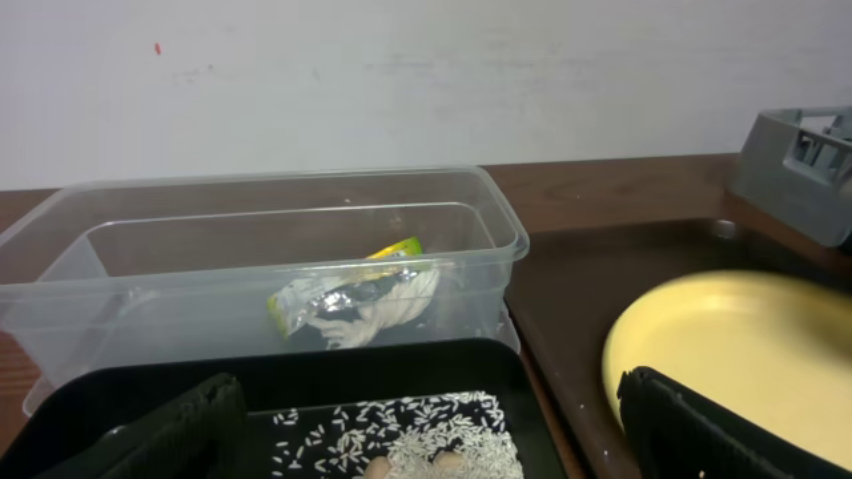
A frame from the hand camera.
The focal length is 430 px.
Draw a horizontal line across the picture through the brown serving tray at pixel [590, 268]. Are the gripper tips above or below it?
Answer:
below
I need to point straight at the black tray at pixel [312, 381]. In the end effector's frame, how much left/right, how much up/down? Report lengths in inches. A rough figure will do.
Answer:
left: 3 in, down: 5 in
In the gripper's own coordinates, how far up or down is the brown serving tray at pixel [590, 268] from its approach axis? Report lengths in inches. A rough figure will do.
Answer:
down: 5 in
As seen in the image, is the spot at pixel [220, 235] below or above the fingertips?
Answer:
above
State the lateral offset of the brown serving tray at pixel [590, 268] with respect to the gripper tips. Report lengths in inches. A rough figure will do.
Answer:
right: 6 in
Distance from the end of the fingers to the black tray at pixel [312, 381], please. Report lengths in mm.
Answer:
roughly 190 mm
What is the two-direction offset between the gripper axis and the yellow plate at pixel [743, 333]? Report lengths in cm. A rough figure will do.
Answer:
right: 24 cm, down: 13 cm
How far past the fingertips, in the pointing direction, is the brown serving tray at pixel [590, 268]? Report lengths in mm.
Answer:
roughly 283 mm
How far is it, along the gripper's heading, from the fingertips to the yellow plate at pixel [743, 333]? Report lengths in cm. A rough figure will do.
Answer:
roughly 19 cm
